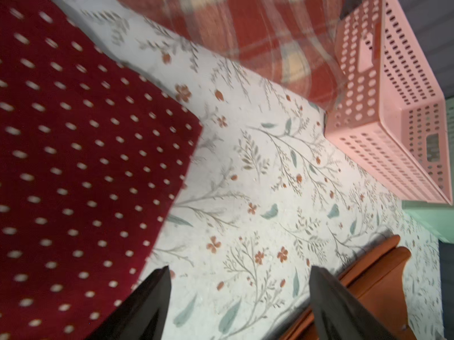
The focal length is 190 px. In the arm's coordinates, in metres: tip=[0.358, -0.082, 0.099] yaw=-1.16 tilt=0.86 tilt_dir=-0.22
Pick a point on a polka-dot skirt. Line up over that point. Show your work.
Polka-dot skirt: at (68, 161)
Where the gripper would land: (181, 249)
Error right in the image ≈ -0.079 m
Error up in the image ≈ 0.059 m
Image right, in the arm's axes = (cos(yaw), sin(yaw)) = (cos(-1.16), sin(-1.16)) = (0.399, -0.917)
Image up, in the arm's axes = (-sin(yaw), cos(yaw)) = (0.917, 0.399)
Move = error right × image right + error up × image up = -0.079 × (0.399, -0.917) + 0.059 × (0.917, 0.399) = (0.023, 0.096) m
New position = tip + move = (0.358, -0.082) + (0.023, 0.096) = (0.381, 0.014) m
Length of the move = √(0.023² + 0.096²) = 0.099 m
Lined up before moving (within 0.02 m)? 0.099 ≥ 0.02, so no
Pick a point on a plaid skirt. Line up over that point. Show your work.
Plaid skirt: at (275, 44)
Where the gripper would land: (181, 249)
Error right in the image ≈ 0.077 m
Error up in the image ≈ 0.195 m
Image right, in the arm's axes = (cos(yaw), sin(yaw)) = (cos(-1.16), sin(-1.16)) = (0.399, -0.917)
Image up, in the arm's axes = (-sin(yaw), cos(yaw)) = (0.917, 0.399)
Move = error right × image right + error up × image up = 0.077 × (0.399, -0.917) + 0.195 × (0.917, 0.399) = (0.210, 0.007) m
New position = tip + move = (0.358, -0.082) + (0.210, 0.007) = (0.568, -0.075) m
Length of the move = √(0.210² + 0.007²) = 0.210 m
Lined up before moving (within 0.02 m)? 0.210 ≥ 0.02, so no
